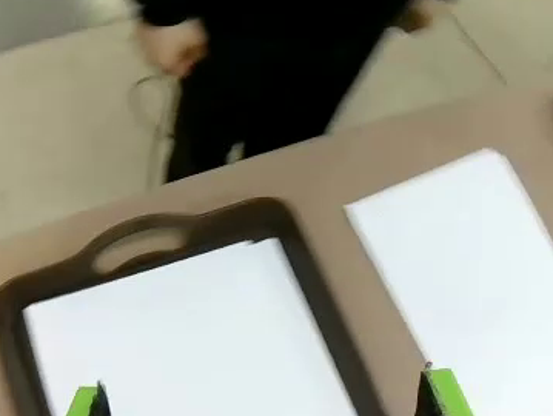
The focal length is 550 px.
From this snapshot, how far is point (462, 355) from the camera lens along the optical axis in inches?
20.36

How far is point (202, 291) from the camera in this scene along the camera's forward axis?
495mm

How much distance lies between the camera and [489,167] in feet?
2.051

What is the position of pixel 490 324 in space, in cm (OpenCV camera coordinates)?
(22.3, 11.8, 53.8)

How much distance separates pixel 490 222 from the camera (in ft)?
1.938

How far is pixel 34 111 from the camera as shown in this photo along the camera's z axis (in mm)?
1562

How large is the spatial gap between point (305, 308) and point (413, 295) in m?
0.113

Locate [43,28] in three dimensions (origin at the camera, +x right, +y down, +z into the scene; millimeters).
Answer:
(-776, -617, 1698)

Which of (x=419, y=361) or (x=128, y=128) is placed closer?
(x=419, y=361)

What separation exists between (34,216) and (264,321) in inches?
45.00

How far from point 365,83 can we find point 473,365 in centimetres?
142.0

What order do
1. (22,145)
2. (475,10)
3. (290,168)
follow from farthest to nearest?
(475,10), (22,145), (290,168)

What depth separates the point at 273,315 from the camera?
0.497 metres

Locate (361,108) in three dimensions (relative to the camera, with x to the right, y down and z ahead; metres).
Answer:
(0.276, -0.323, 1.769)

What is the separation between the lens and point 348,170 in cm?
58.3

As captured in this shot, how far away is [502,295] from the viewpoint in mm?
555

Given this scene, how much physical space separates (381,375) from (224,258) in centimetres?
18.4

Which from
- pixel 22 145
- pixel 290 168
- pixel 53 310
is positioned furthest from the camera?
pixel 22 145

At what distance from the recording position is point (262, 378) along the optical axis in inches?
18.56

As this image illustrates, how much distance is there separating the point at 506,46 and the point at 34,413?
217.7 centimetres

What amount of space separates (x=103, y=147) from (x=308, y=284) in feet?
3.913

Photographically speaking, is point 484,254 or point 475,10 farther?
point 475,10

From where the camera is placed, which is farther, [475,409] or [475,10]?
[475,10]
